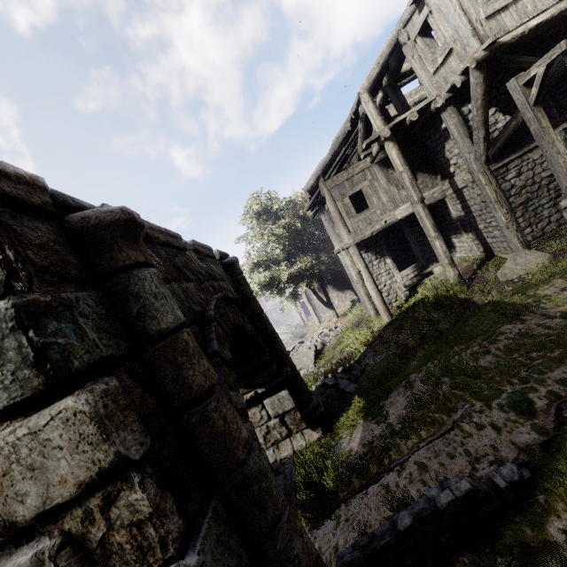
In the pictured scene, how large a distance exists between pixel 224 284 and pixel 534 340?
6303mm

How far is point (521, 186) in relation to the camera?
9.70 m

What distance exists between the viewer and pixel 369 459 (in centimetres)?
531

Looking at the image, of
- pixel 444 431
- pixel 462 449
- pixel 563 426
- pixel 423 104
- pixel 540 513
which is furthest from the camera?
pixel 423 104

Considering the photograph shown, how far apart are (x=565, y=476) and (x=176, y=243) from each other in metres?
5.87

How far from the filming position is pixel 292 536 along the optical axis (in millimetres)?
2508

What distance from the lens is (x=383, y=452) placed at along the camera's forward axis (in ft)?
17.3

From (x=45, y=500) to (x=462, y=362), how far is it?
21.1ft

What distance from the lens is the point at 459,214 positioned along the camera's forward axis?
12.2 metres

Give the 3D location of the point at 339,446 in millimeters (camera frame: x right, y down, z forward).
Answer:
(1276, 3687, 6430)

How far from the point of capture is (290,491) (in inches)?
125

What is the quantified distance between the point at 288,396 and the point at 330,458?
1.73 meters

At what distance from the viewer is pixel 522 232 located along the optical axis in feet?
31.9

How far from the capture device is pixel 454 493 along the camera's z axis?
3213 millimetres

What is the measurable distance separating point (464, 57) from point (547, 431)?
9871 millimetres

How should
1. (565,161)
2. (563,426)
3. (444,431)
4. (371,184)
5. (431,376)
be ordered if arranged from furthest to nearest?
(371,184) > (565,161) > (431,376) > (444,431) > (563,426)

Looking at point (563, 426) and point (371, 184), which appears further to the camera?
point (371, 184)

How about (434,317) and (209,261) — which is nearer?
(209,261)

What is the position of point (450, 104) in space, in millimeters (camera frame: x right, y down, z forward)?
(5789, -6189, 9828)

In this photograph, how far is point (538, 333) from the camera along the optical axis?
539cm

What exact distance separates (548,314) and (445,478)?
4.19 m

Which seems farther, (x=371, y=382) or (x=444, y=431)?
(x=371, y=382)

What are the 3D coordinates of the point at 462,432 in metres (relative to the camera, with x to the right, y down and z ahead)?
(2.86, 2.39, 4.54)
